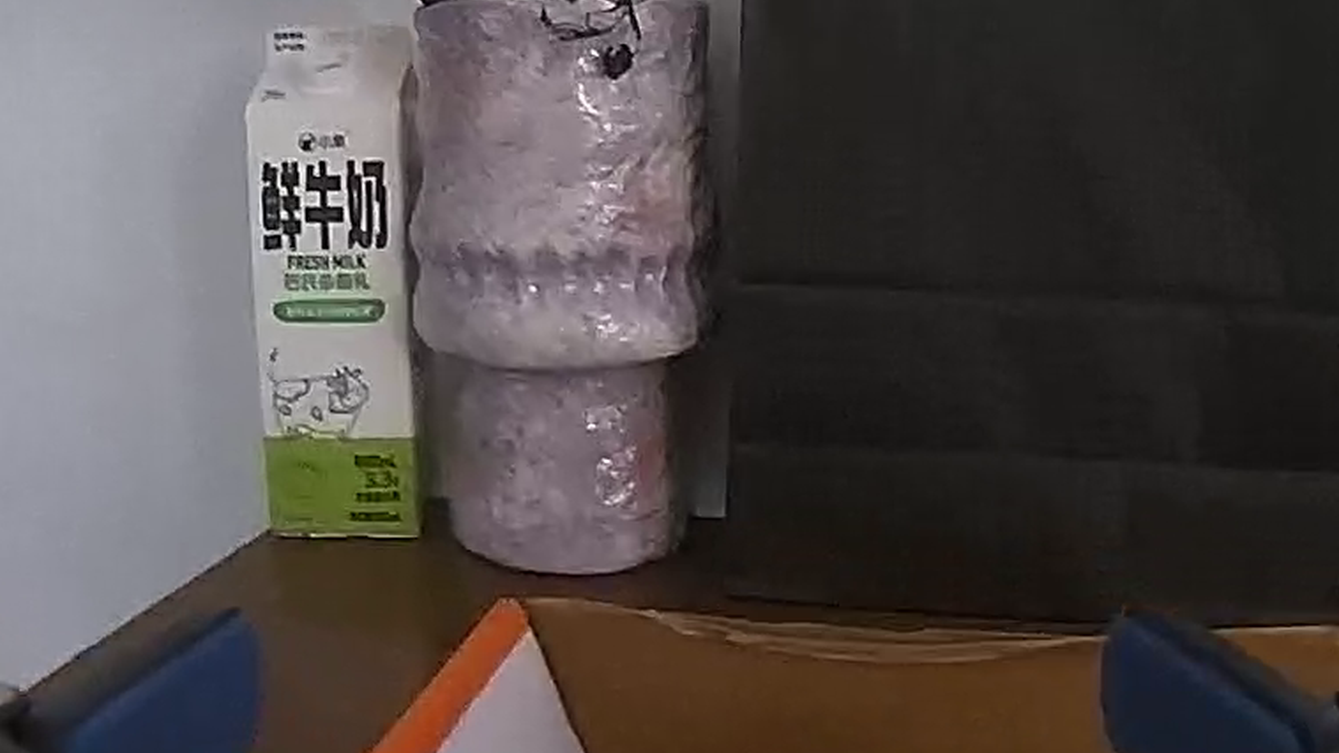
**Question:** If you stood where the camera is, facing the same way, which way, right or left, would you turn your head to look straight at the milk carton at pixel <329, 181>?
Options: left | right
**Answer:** left

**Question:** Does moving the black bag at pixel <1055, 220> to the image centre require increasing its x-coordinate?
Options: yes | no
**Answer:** no

